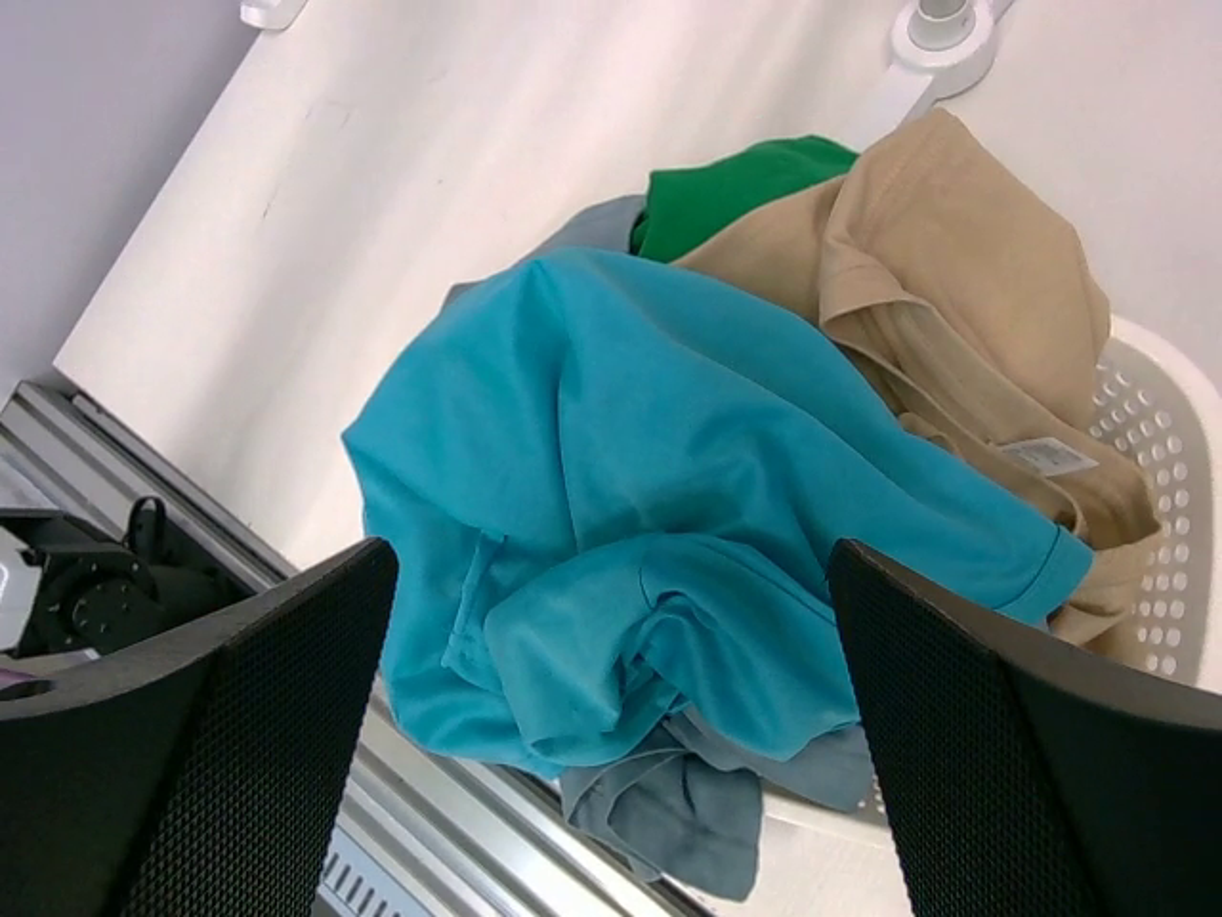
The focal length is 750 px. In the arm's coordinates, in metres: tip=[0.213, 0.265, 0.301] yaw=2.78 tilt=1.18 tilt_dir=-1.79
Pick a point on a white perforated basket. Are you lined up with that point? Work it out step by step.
White perforated basket: at (1156, 480)
Spot straight below the gripper: (726, 596)
Offset right in the image: about 0.173 m
Offset up in the image: about 0.055 m
Image right, in the arm's axes = (cos(yaw), sin(yaw)) = (cos(2.78), sin(2.78)) = (-0.935, 0.354)
Image up, in the arm's axes = (-sin(yaw), cos(yaw)) = (-0.354, -0.935)
Move = offset right * image right + offset up * image up = 0.173 * (-0.935, 0.354) + 0.055 * (-0.354, -0.935) = (-0.181, 0.010) m
Target = tip + move = (0.213, 0.265) + (-0.181, 0.010) = (0.032, 0.275) m
Distance to move = sqrt((-0.181)^2 + 0.010^2) = 0.181 m
Lined up (within 0.02 m)? 0.181 >= 0.02, so no
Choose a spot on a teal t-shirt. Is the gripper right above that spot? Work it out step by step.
Teal t-shirt: at (707, 554)
Spot straight below the gripper: (726, 596)
Offset right in the image: about -0.007 m
Offset up in the image: about 0.015 m
Image right, in the arm's axes = (cos(yaw), sin(yaw)) = (cos(2.78), sin(2.78)) = (-0.935, 0.354)
Image up, in the arm's axes = (-sin(yaw), cos(yaw)) = (-0.354, -0.935)
Move = offset right * image right + offset up * image up = -0.007 * (-0.935, 0.354) + 0.015 * (-0.354, -0.935) = (0.001, -0.017) m
Target = tip + move = (0.213, 0.265) + (0.001, -0.017) = (0.214, 0.248) m
Distance to move = sqrt(0.001^2 + (-0.017)^2) = 0.017 m
Lined up (within 0.02 m)? 0.017 < 0.02, so yes
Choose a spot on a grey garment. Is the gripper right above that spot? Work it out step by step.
Grey garment: at (669, 812)
Spot straight below the gripper: (726, 596)
Offset right in the image: about -0.041 m
Offset up in the image: about -0.083 m
Image right, in the arm's axes = (cos(yaw), sin(yaw)) = (cos(2.78), sin(2.78)) = (-0.935, 0.354)
Image up, in the arm's axes = (-sin(yaw), cos(yaw)) = (-0.354, -0.935)
Move = offset right * image right + offset up * image up = -0.041 * (-0.935, 0.354) + (-0.083) * (-0.354, -0.935) = (0.068, 0.063) m
Target = tip + move = (0.213, 0.265) + (0.068, 0.063) = (0.281, 0.328) m
Distance to move = sqrt(0.068^2 + 0.063^2) = 0.093 m
Lined up (within 0.02 m)? 0.093 >= 0.02, so no
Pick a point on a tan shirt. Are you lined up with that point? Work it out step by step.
Tan shirt: at (955, 251)
Spot straight below the gripper: (726, 596)
Offset right in the image: about 0.093 m
Offset up in the image: about 0.142 m
Image right, in the arm's axes = (cos(yaw), sin(yaw)) = (cos(2.78), sin(2.78)) = (-0.935, 0.354)
Image up, in the arm's axes = (-sin(yaw), cos(yaw)) = (-0.354, -0.935)
Move = offset right * image right + offset up * image up = 0.093 * (-0.935, 0.354) + 0.142 * (-0.354, -0.935) = (-0.137, -0.100) m
Target = tip + move = (0.213, 0.265) + (-0.137, -0.100) = (0.076, 0.165) m
Distance to move = sqrt((-0.137)^2 + (-0.100)^2) = 0.170 m
Lined up (within 0.02 m)? 0.170 >= 0.02, so no
